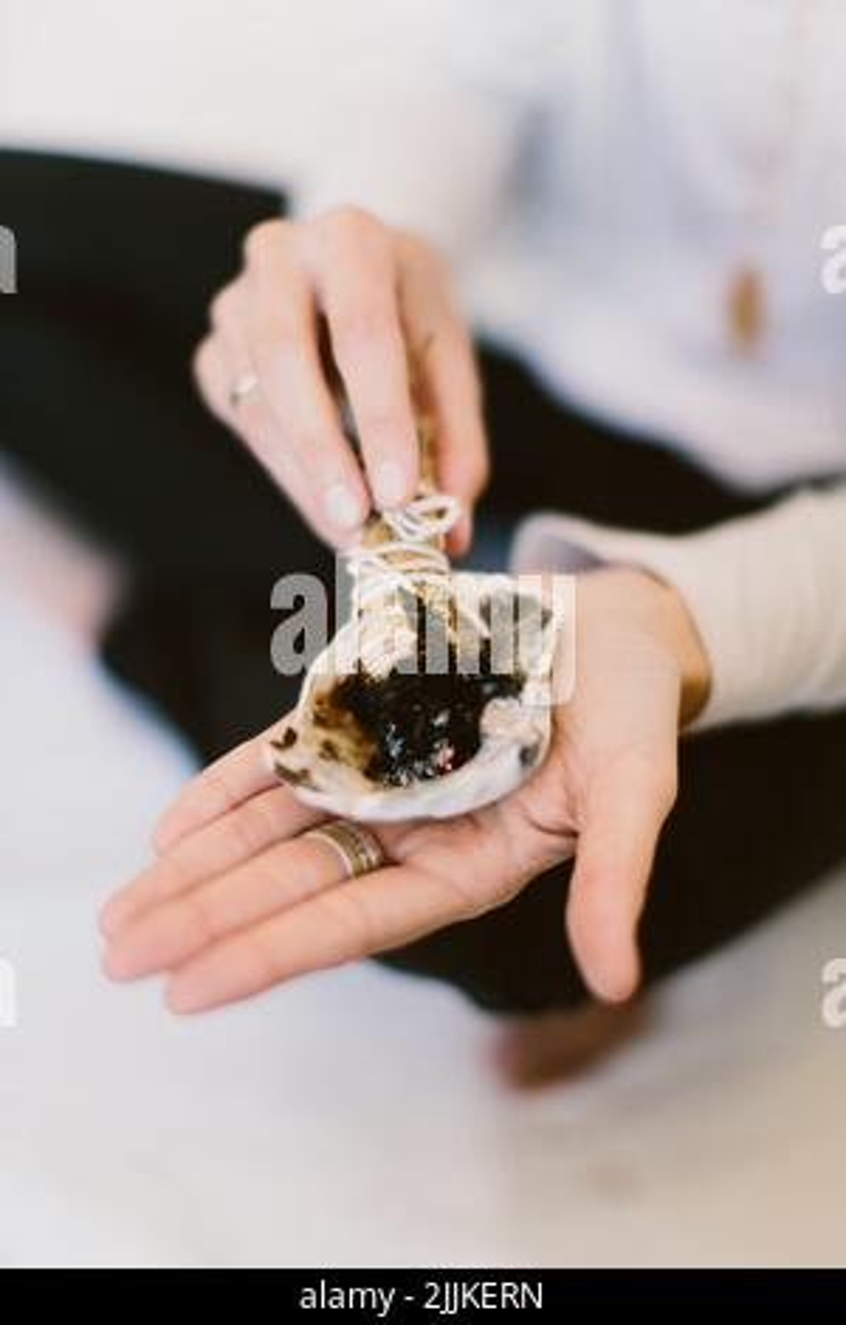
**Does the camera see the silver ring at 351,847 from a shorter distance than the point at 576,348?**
Yes.

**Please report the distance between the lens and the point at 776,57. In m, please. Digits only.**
0.767

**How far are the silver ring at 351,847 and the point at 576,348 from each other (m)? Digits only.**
0.325

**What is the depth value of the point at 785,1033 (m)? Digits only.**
0.739

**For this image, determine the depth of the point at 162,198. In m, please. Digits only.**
0.845

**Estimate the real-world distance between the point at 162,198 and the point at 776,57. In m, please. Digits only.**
0.239

